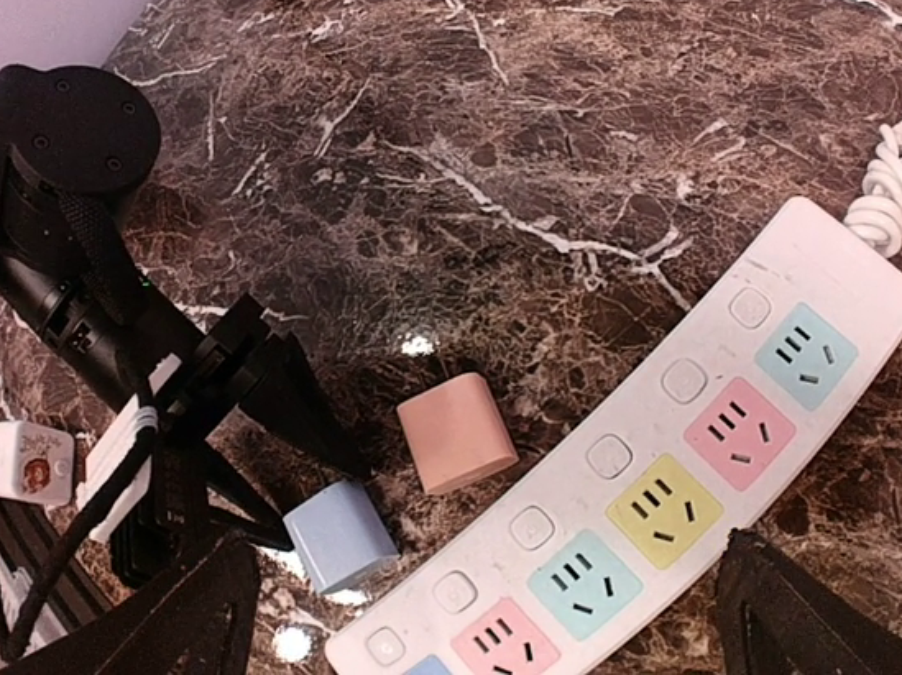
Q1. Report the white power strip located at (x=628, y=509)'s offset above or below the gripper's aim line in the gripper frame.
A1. 7.7 centimeters down.

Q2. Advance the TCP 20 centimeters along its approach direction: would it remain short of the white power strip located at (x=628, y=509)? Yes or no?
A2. No.

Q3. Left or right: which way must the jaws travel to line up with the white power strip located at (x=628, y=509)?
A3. Right.

